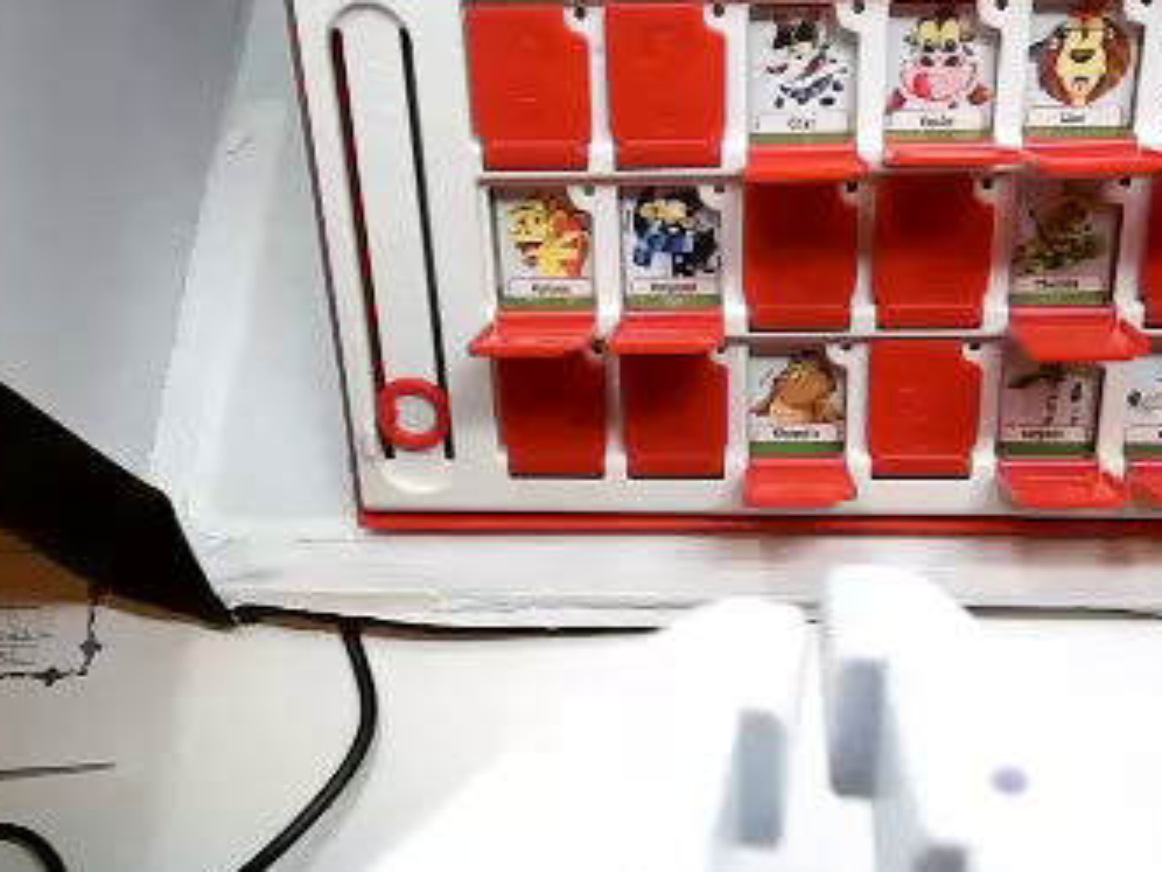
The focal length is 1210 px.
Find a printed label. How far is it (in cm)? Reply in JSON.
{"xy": [936, 40], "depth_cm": 28.4}
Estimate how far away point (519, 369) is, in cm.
31.3
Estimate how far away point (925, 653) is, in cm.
9.0
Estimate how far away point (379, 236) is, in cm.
30.4
